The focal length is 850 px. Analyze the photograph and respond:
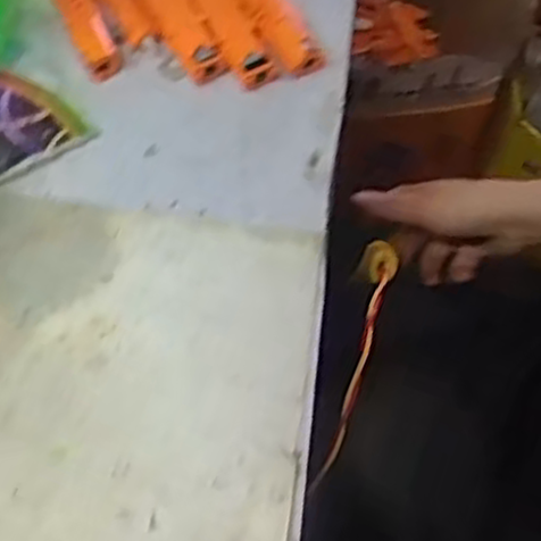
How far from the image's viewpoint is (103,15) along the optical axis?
18.87 inches

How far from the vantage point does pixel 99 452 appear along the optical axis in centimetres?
41.2

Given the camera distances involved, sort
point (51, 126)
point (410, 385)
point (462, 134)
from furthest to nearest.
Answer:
point (462, 134) > point (410, 385) > point (51, 126)

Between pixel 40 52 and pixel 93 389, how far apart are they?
20.0 cm

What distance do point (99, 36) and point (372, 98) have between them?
1.480ft

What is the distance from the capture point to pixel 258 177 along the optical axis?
46.7cm

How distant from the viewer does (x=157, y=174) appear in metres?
0.465

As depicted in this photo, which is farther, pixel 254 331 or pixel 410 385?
pixel 410 385

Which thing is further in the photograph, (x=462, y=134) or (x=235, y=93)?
(x=462, y=134)

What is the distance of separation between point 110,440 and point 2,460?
2.01 inches

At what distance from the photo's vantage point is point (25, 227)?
0.449 m

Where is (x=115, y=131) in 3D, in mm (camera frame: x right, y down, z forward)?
(-87, -78, 470)

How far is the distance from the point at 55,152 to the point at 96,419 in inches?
5.83

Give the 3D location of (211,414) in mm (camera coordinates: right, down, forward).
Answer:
(-29, 70, 422)

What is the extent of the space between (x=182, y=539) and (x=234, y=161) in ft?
0.648

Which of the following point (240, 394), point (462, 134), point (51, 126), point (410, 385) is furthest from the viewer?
point (462, 134)

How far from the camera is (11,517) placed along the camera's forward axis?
1.314 feet

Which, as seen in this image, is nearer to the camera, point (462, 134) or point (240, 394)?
point (240, 394)

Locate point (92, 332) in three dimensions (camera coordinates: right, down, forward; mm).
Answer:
(-90, 31, 432)

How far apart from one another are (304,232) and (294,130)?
63mm

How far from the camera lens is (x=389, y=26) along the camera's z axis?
1.188 meters

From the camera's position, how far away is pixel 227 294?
1.459ft

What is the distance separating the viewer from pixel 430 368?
52.5 centimetres
